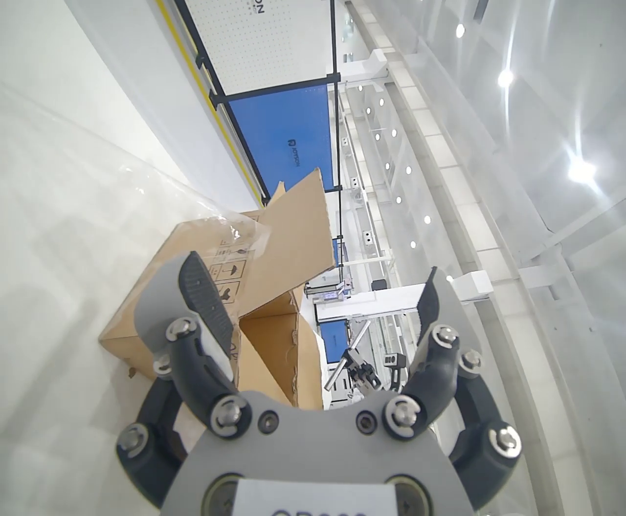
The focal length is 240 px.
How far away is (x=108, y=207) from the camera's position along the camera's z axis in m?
0.281

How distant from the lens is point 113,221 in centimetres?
28.6

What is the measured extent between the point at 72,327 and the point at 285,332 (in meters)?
0.354

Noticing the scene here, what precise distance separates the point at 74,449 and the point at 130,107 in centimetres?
43.3

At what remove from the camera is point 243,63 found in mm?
1840

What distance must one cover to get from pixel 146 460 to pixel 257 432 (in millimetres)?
36

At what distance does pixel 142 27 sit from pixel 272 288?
1.962 meters

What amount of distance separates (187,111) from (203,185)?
1.795 ft

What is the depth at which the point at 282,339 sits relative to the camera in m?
0.505

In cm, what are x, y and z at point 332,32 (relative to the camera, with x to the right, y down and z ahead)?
(9.3, -174.5, 171.0)

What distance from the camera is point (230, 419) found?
2.49 inches

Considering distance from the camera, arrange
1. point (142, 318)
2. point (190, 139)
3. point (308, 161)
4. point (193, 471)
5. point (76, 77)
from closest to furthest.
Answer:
1. point (193, 471)
2. point (142, 318)
3. point (76, 77)
4. point (190, 139)
5. point (308, 161)

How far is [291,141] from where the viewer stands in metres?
2.537

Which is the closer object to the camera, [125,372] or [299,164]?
[125,372]

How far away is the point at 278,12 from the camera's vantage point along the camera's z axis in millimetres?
1563

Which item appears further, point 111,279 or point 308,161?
point 308,161

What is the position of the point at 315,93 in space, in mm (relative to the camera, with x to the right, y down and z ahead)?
(-39, -1525, 2113)

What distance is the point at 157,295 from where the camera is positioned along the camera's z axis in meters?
0.090

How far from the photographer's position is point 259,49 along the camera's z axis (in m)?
1.757

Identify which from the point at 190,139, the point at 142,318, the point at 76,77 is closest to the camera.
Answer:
the point at 142,318

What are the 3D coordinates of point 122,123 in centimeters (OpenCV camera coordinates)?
(-28.0, -19.0, 31.1)

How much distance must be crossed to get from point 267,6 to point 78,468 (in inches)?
93.86

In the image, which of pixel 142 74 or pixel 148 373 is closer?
pixel 148 373
